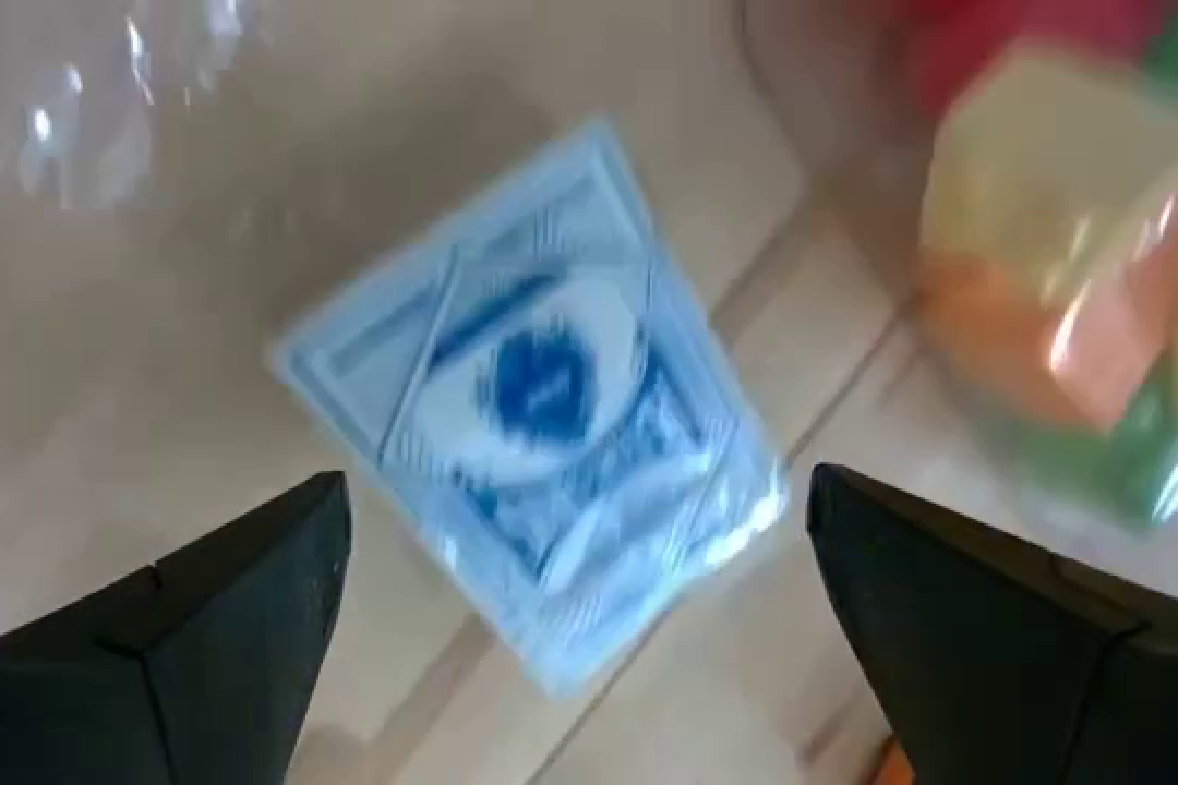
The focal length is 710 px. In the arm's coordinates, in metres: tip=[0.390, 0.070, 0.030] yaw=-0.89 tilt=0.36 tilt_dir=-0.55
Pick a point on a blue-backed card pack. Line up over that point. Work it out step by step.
Blue-backed card pack: pixel (533, 469)
Spot straight below the gripper: (582, 498)
Gap right in the image ≈ -0.008 m
Gap up in the image ≈ 0.005 m
Image right, in the arm's axes = (cos(yaw), sin(yaw)) = (cos(-0.89), sin(-0.89)) = (0.629, -0.777)
Image up, in the arm's axes = (-sin(yaw), cos(yaw)) = (0.777, 0.629)
Move = gap right × image right + gap up × image up = -0.008 × (0.629, -0.777) + 0.005 × (0.777, 0.629) = (-0.001, 0.009) m
New position = tip + move = (0.390, 0.070) + (-0.001, 0.009) = (0.389, 0.079) m
Length of the move = √((-0.001)² + 0.009²) = 0.009 m
Lined up to begin with (within 0.02 m)? 0.009 < 0.02, so yes
